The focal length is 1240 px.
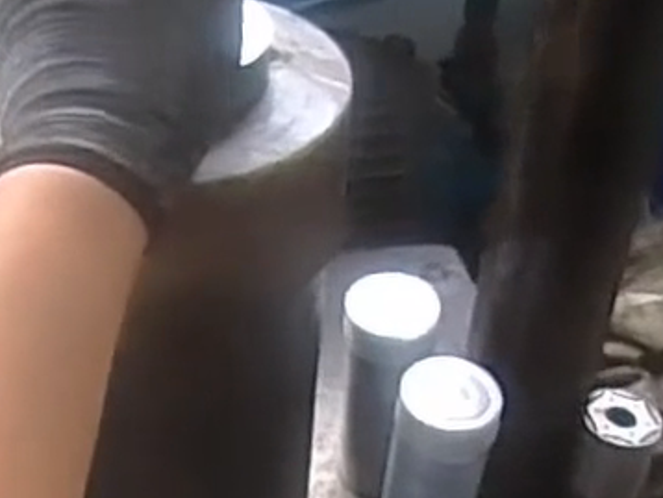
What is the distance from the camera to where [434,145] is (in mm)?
1009

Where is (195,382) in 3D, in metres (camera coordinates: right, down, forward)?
(-0.056, 0.055, 0.511)

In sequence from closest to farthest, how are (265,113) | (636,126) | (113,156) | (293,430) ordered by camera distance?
(113,156) < (265,113) < (636,126) < (293,430)

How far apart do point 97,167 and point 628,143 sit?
248 millimetres

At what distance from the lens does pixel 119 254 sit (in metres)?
0.35

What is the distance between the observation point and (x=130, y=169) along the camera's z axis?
355 millimetres

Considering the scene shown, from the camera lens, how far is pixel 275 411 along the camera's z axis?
55.4 centimetres

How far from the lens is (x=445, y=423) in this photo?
0.53 metres

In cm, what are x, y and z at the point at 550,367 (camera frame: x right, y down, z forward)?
(10.3, 5.6, 58.9)

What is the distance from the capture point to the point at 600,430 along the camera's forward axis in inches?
23.40

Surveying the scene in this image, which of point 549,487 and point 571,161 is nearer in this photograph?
point 571,161

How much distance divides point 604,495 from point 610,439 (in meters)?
0.04

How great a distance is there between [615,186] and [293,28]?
151 millimetres

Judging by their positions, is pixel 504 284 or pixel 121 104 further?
pixel 504 284

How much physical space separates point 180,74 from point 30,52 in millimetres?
51

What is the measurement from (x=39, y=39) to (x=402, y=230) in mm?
678

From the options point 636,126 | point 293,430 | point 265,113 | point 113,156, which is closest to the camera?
point 113,156

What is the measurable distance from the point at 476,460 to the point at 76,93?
0.27 metres

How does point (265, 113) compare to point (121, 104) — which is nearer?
point (121, 104)

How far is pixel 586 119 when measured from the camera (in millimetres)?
507

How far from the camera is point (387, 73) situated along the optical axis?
1.00 meters

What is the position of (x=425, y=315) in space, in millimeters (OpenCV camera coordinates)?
(43, 31, 577)

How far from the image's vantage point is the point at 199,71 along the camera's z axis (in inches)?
14.67
